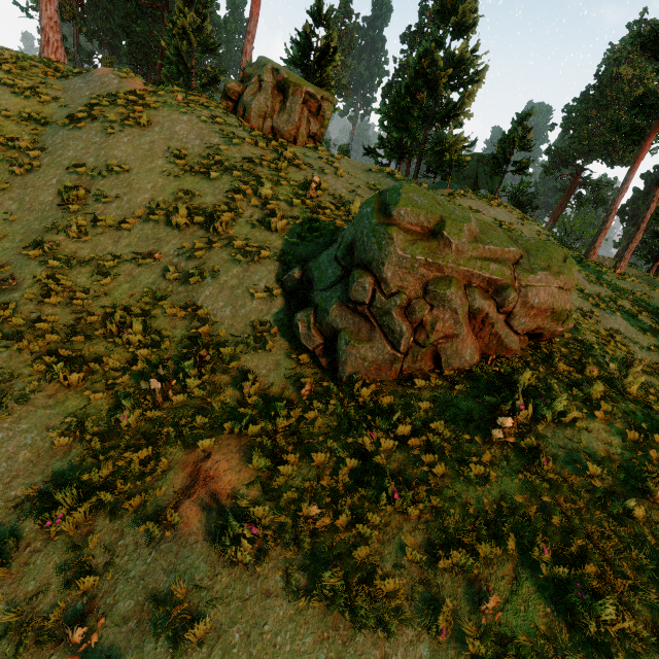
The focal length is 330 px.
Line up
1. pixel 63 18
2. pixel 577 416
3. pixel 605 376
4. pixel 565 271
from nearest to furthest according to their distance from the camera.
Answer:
pixel 577 416
pixel 565 271
pixel 605 376
pixel 63 18

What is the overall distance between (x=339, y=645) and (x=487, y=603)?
204 cm

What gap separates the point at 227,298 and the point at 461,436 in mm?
5911

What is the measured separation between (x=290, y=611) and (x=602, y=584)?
13.8 feet

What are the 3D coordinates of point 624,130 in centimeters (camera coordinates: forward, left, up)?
(2353, -2107, 1423)

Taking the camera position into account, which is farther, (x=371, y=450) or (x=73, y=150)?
(x=73, y=150)

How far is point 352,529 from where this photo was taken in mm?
4855

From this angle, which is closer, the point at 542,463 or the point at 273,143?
the point at 542,463

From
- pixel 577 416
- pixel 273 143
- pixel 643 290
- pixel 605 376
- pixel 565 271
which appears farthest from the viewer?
pixel 643 290

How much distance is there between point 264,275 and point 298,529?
5.73 metres

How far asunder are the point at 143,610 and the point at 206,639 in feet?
3.18

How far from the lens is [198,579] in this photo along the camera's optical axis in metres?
4.52

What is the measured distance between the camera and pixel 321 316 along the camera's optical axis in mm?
6895

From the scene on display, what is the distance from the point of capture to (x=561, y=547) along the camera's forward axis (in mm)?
4719

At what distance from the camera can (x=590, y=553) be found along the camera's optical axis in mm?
4609

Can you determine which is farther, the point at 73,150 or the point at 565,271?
the point at 73,150

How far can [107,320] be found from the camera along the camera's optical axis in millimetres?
7449

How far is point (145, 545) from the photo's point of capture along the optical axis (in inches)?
190

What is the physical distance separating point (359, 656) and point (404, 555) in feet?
4.13

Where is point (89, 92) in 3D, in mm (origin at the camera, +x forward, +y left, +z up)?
(11953, 8722, 8610)

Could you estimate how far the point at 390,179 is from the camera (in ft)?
42.9

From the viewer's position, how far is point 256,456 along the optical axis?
17.9 feet

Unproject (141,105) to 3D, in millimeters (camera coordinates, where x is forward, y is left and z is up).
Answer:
(11156, 6363, 7583)
